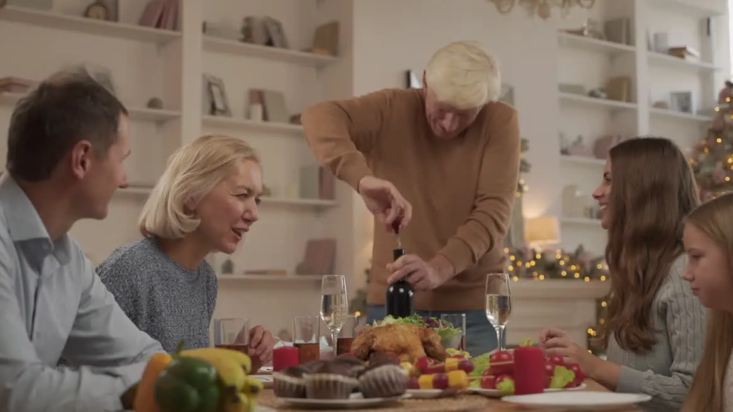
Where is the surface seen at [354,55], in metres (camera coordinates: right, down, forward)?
(-0.09, -1.07, 6.39)

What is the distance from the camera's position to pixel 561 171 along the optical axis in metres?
8.15

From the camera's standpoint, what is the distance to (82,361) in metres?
1.89

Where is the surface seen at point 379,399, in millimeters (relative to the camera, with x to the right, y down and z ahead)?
(22, 323, 1510)

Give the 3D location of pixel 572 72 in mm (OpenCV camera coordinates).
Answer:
(1880, -1216, 8249)

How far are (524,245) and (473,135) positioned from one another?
4.03m

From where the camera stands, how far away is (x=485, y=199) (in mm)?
3200

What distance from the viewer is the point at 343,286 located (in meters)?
2.42

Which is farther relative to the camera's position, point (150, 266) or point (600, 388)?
point (150, 266)

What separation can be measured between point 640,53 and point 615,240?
626cm

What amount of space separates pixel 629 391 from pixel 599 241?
21.2ft

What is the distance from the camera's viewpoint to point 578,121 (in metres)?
8.27

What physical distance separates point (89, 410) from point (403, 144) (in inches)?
79.6

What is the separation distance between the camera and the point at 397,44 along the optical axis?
6.70 metres

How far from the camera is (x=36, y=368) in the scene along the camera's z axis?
140 centimetres

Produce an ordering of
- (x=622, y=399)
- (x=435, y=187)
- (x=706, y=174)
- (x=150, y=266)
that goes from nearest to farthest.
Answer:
(x=622, y=399), (x=150, y=266), (x=435, y=187), (x=706, y=174)

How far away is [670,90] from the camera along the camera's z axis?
29.5 feet

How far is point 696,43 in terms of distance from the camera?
9328 millimetres

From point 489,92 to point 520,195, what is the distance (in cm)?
429

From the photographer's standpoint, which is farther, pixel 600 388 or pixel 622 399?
pixel 600 388

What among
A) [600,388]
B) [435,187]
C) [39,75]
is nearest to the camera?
[600,388]

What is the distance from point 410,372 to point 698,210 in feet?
3.09

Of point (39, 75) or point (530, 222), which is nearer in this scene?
point (39, 75)
